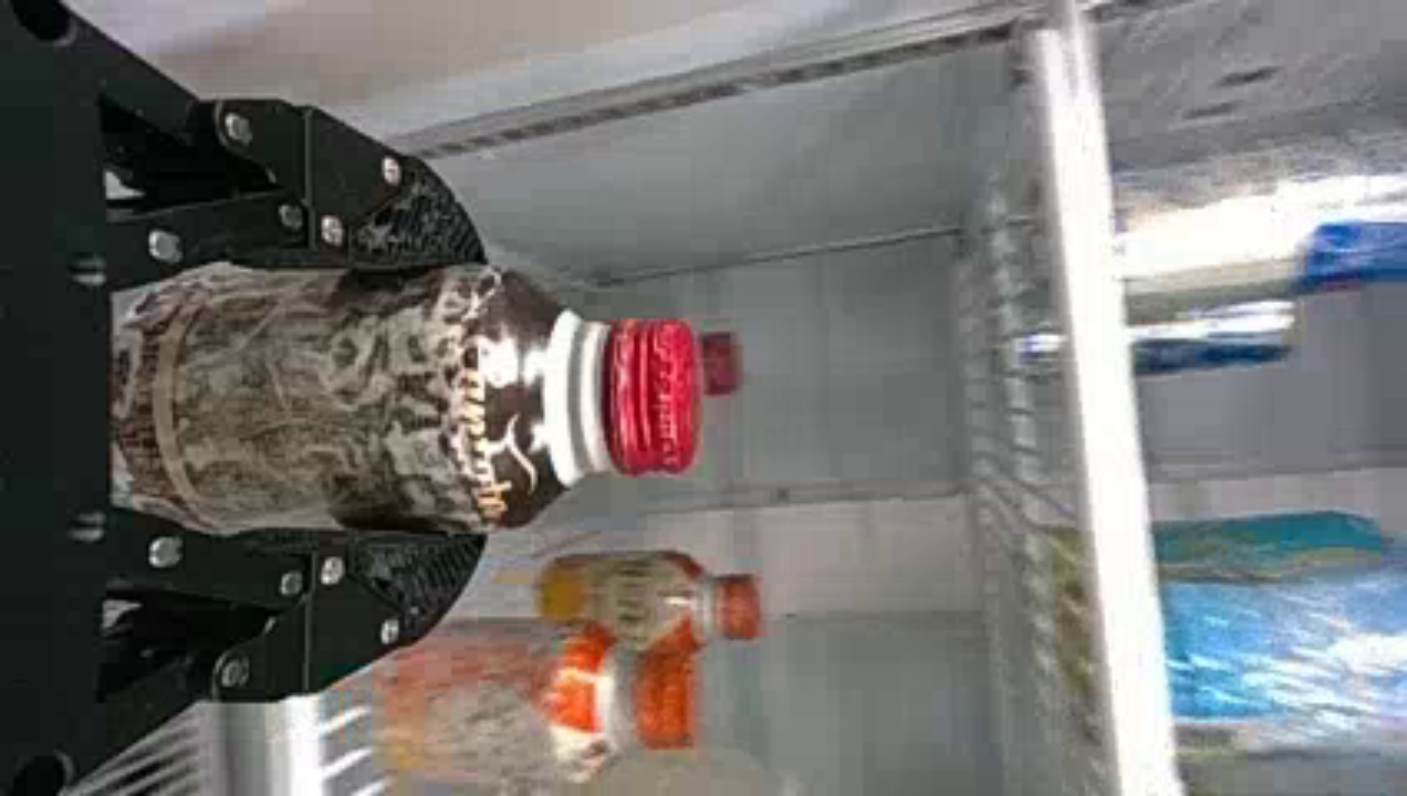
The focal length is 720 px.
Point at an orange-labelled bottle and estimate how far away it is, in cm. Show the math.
Position in the image: (648, 595)
Edge pixels: (539, 601), (758, 601)
Apparent span = 758 - 539 = 219 px
Physical span ≈ 13.0 cm
Depth = focal length × physical span / apparent span = 720 × 13.0 / 219 = 42.7 cm
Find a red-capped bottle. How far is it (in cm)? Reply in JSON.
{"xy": [389, 402], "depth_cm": 14.5}
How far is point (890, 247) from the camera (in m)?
0.538
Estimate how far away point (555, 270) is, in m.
0.523
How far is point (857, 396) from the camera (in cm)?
55.3
